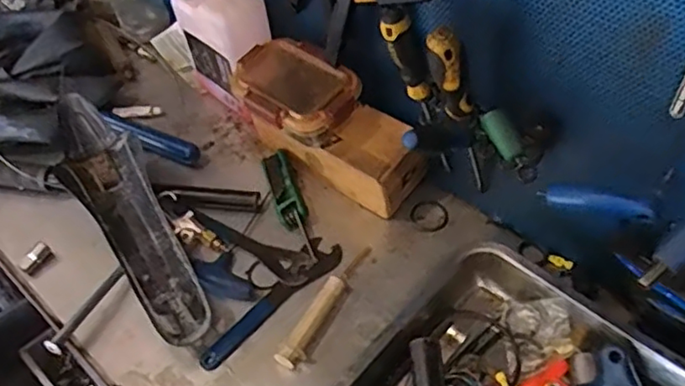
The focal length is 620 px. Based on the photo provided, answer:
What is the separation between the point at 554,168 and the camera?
0.59 metres

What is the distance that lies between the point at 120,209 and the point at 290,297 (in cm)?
23.5

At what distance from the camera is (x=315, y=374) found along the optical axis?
0.63 m

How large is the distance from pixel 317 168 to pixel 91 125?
28.6cm

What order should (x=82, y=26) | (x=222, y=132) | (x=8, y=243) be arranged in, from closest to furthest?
1. (x=8, y=243)
2. (x=222, y=132)
3. (x=82, y=26)

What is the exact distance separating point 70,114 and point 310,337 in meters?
0.41

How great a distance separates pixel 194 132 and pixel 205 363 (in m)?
0.35

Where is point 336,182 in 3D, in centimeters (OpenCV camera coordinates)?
(-0.8, -1.3, 75.4)

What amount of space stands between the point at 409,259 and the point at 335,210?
4.36 inches

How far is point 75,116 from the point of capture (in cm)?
76.2

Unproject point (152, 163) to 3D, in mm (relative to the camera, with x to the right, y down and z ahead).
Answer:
(-243, -38, 789)

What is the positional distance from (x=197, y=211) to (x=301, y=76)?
0.670 ft

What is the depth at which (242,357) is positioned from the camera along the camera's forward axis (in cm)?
63.8

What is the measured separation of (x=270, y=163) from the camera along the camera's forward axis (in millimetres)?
770

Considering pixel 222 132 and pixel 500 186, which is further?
pixel 222 132

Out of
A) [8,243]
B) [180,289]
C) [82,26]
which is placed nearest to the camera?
[180,289]

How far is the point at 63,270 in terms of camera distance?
0.73 m

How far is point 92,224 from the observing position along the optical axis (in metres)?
0.76

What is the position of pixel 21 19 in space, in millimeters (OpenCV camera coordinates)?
(-490, -265, 940)

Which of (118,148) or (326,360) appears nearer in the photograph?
(326,360)

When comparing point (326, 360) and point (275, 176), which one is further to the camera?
point (275, 176)

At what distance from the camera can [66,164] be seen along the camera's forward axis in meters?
0.74

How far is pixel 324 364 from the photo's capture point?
2.084 ft
